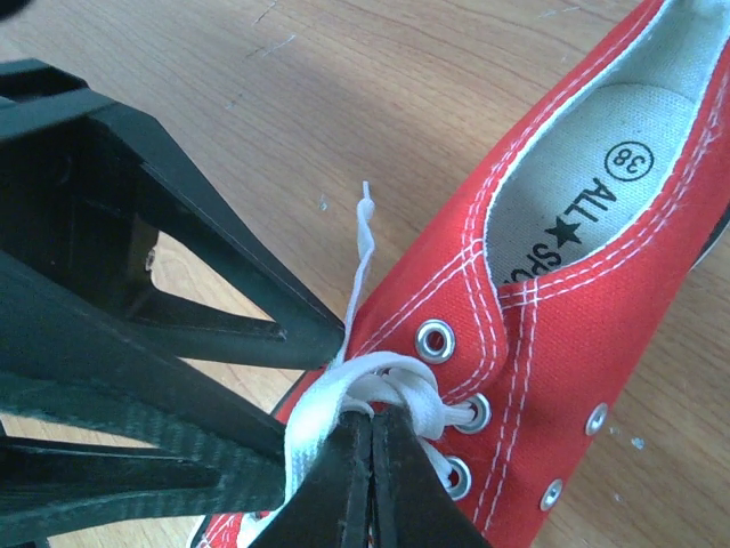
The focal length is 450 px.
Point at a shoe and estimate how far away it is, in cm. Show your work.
Position in the image: (533, 293)
Endpoints: (463, 184), (666, 308)
Span in pixels = √((666 − 463)² + (308 − 184)²) = 238 px
Real span ≈ 5.1 cm
Depth = focal length × real span ÷ span in pixels = 450 × 5.1 ÷ 238 = 9.6 cm
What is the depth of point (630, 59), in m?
0.101
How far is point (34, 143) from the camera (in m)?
0.085
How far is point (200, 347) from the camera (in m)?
0.125
